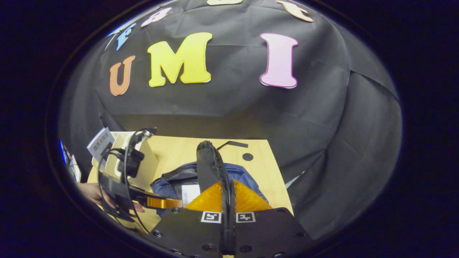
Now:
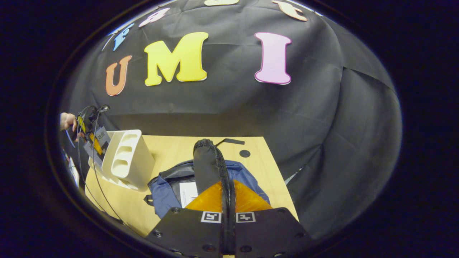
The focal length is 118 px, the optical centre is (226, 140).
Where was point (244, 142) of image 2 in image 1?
[247, 145]
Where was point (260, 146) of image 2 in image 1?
[264, 150]
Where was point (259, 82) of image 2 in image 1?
[264, 85]
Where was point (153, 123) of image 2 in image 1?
[157, 124]
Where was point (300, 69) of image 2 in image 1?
[306, 72]
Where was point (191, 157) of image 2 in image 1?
[194, 159]
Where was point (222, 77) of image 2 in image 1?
[227, 80]
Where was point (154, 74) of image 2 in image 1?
[158, 75]
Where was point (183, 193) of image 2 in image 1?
[184, 195]
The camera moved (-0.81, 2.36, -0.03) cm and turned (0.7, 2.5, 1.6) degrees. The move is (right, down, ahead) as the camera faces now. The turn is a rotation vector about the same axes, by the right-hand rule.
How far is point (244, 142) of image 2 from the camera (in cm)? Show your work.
In image 1: (247, 145)
Lens distortion: small
Corrected for the turn = (247, 145) rotated by (-0.7, -2.5, -1.6) degrees = (242, 146)
Shift in y = 146 − 142 = 4 px, too small to triangulate
Depth by eye ≈ 66.3 cm
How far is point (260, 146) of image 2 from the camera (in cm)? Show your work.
In image 1: (264, 150)
Lens distortion: small
Corrected for the turn = (264, 150) rotated by (-0.7, -2.5, -1.6) degrees = (259, 150)
Shift in y = 150 − 146 = 4 px, too small to triangulate
Depth by eye ≈ 63.7 cm
